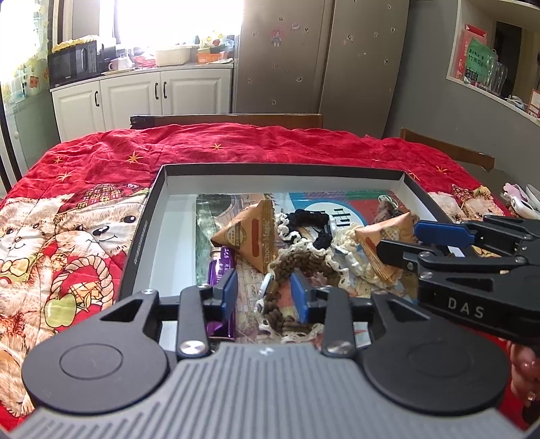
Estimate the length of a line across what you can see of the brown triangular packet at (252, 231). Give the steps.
Actual size ~ 5.0 cm
Opposite edges: (239, 253), (271, 200)
Size in the image = sqrt((271 - 239)**2 + (253 - 200)**2) = 62 px
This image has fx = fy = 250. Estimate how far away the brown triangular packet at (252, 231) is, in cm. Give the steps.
Depth = focal length * actual size / size in the image = 250 * 5.0 / 62 = 20.2 cm
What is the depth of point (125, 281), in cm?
14.5
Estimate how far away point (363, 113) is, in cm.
128.9
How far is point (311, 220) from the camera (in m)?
0.244
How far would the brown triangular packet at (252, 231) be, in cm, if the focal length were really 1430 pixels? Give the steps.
Depth = focal length * actual size / size in the image = 1430 * 5.0 / 62 = 115.3 cm
